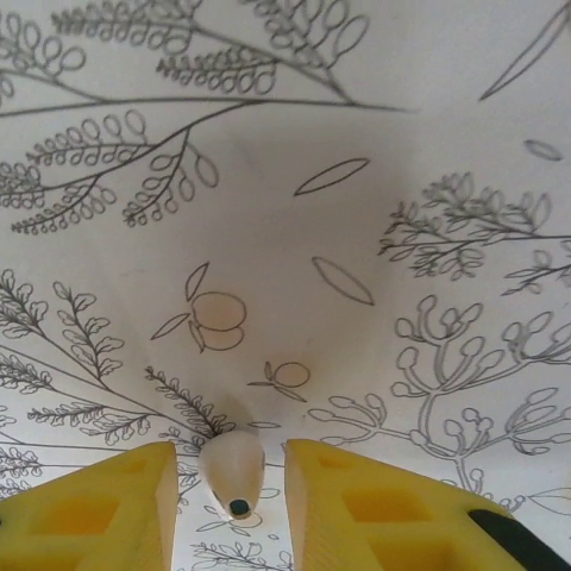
<question>Please work out how wide the whitish earbud is.</question>
<answer>About 1.4 centimeters.</answer>
<question>Seen from the camera, which is farther off, the table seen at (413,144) or the whitish earbud?</question>
<answer>The whitish earbud.</answer>
